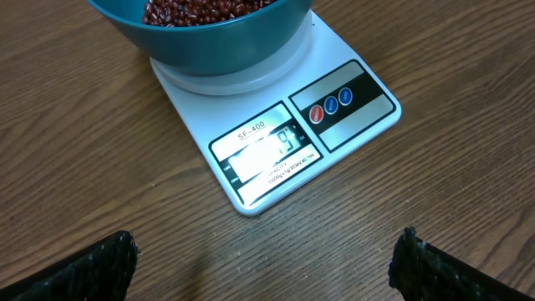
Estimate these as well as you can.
gripper has to go left to reach the bowl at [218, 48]? True or false? -> true
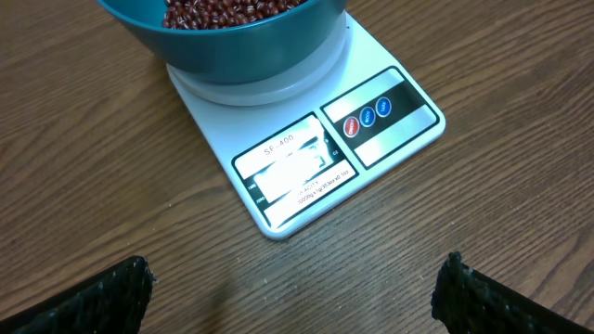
gripper has to go left to reach the bowl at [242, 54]? True or false? -> true
